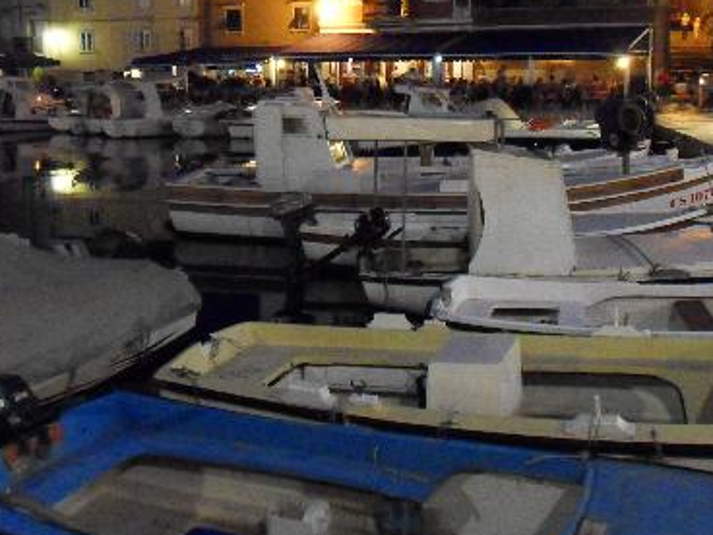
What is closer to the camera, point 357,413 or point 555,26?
point 357,413

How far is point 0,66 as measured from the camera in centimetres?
4768

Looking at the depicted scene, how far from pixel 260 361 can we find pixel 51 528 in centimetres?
268

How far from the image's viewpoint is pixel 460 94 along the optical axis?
3437 cm

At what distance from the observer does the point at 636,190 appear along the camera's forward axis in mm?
14077

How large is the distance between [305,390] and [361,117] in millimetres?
6266

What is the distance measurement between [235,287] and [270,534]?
10.3 m

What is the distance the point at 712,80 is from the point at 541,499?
40597mm

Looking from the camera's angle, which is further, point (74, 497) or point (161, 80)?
point (161, 80)

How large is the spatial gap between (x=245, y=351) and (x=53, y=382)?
1636 mm

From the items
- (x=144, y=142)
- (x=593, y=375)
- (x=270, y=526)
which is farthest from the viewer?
(x=144, y=142)

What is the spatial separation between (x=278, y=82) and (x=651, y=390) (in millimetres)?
44154

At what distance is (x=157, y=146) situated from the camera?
3569 cm

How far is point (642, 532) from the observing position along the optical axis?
429cm

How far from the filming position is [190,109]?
39.0 meters

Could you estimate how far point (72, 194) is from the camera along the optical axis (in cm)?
2409

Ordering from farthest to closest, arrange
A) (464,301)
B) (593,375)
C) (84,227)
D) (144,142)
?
(144,142), (84,227), (464,301), (593,375)

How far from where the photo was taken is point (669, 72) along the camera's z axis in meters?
43.9

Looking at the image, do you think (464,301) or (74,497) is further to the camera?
(464,301)

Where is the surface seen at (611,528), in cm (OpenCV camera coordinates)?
(124, 126, 435)

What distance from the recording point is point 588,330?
24.1 ft

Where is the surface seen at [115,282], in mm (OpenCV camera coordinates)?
(-2268, 124, 8627)

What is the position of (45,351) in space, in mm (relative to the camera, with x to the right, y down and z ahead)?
(-2546, 678, 7602)
